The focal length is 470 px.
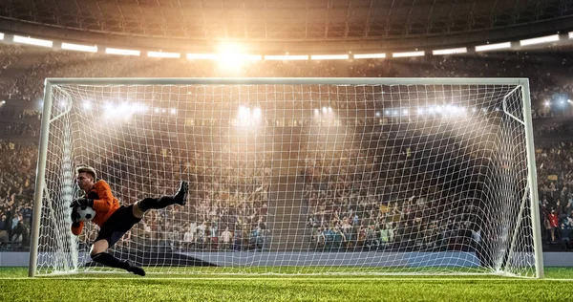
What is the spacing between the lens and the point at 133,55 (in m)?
19.6

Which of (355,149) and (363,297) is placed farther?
(355,149)

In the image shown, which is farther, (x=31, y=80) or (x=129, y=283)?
(x=31, y=80)

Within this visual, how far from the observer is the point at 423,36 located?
1816 cm

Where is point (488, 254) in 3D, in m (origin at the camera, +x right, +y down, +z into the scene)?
(4.17, 2.14, 9.69)

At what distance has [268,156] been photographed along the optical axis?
673 inches

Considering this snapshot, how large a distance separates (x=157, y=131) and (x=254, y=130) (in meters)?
3.96

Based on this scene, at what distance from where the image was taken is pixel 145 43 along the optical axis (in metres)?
18.2

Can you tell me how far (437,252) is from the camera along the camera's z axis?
10609mm

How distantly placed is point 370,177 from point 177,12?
8.93 m

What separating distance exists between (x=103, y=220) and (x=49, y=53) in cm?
1685

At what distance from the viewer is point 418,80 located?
695cm

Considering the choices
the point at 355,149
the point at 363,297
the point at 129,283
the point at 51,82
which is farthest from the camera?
the point at 355,149

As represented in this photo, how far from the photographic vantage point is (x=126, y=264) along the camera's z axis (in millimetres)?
5242

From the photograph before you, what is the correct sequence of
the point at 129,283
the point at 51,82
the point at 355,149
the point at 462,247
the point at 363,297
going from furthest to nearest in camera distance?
the point at 355,149, the point at 462,247, the point at 51,82, the point at 129,283, the point at 363,297

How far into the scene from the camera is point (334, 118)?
16781 millimetres

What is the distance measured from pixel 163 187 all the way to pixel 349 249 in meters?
5.12

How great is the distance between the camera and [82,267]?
8.74m

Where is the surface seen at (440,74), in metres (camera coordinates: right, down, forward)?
(6.73, -3.35, 20.48)

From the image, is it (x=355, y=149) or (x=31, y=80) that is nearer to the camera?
(x=355, y=149)

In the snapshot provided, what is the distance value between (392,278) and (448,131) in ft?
39.9

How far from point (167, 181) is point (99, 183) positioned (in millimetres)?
8126

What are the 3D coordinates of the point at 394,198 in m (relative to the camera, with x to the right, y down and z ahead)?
(3.09, 1.35, 13.37)
